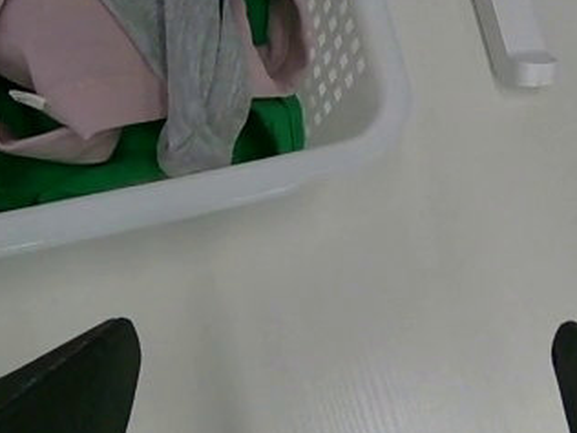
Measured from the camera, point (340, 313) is 39 cm away.
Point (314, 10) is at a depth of 37 cm.
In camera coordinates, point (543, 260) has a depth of 41 cm.
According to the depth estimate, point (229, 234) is 40 cm from the camera.
